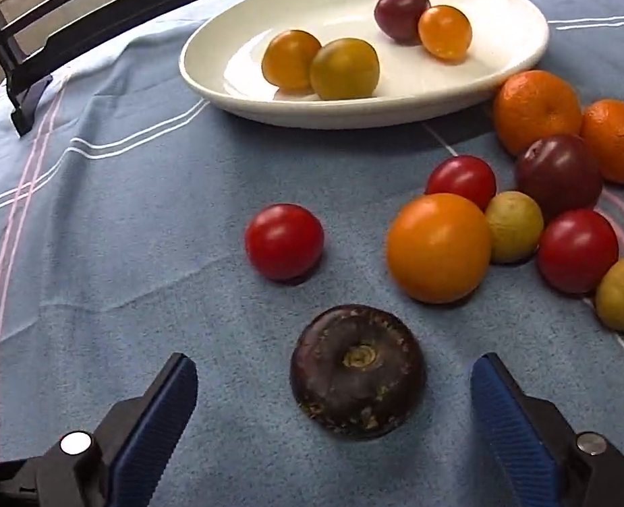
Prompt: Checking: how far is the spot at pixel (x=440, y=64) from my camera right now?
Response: 23.7 cm.

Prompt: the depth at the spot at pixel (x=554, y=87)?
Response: 15.6 cm.

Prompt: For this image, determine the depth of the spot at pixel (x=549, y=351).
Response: 12.2 cm.

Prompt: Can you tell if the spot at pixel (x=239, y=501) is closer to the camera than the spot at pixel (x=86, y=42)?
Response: Yes.

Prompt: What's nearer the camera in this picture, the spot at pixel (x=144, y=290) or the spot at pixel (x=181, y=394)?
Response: The spot at pixel (x=181, y=394).

